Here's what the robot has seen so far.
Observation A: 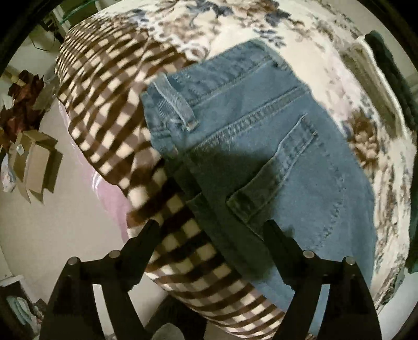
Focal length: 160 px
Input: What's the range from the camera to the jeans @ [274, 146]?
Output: around 0.148 m
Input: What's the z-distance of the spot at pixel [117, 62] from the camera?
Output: around 0.157 m
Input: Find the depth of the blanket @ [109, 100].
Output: around 0.152 m
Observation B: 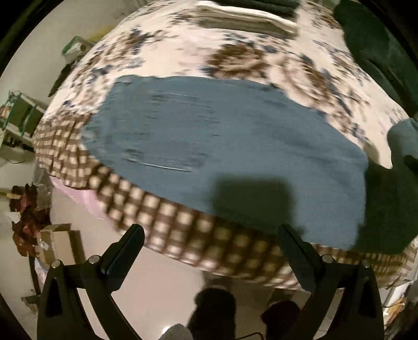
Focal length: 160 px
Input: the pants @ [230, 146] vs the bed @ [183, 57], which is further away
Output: the bed
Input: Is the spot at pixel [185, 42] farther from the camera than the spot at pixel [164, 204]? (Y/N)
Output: Y
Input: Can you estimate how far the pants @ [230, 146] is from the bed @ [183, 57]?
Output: around 0.262 m
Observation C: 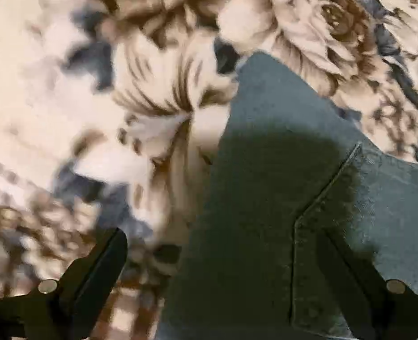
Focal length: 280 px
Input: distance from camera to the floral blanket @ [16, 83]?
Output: around 0.207 m
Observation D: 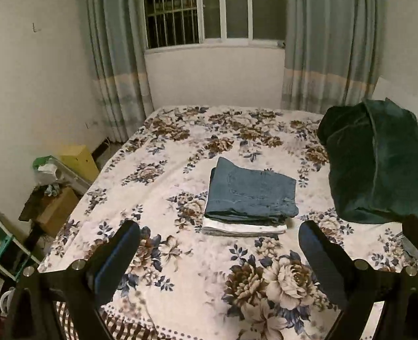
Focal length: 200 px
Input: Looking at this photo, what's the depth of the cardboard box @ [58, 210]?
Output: around 1.207 m
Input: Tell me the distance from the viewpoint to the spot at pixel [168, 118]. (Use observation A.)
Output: around 0.134 m
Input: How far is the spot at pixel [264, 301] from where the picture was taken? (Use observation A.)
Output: around 0.143 m
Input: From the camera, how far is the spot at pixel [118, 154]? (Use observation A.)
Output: around 0.148 m
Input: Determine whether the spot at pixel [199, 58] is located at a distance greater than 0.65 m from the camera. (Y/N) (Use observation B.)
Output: N
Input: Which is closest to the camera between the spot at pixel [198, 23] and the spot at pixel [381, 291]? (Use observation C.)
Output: the spot at pixel [381, 291]
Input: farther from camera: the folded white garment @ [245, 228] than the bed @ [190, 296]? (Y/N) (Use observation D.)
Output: Y
